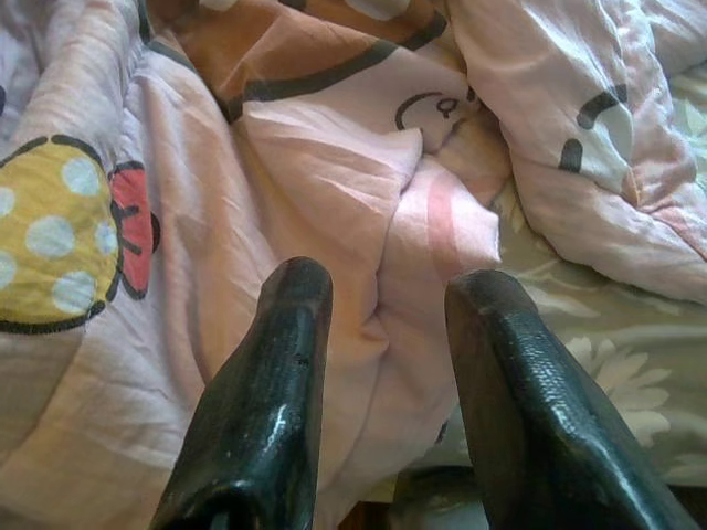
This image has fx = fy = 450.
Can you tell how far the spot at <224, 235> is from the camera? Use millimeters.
215
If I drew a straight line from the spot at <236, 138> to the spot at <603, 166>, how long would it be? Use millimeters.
192
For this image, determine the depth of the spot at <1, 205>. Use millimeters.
156
